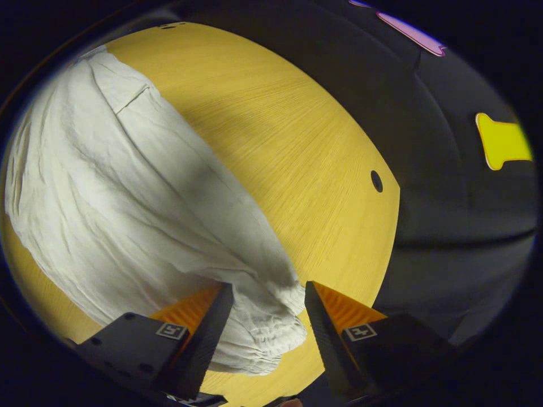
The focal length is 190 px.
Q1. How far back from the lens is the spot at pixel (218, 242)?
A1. I'd say 14 centimetres.

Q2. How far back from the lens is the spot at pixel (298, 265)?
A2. I'd say 18 centimetres.

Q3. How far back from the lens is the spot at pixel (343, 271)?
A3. I'd say 22 centimetres.

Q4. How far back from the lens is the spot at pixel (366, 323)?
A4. I'd say 6 centimetres.

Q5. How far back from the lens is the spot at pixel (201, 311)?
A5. I'd say 8 centimetres.

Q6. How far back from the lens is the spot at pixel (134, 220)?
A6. I'd say 11 centimetres.

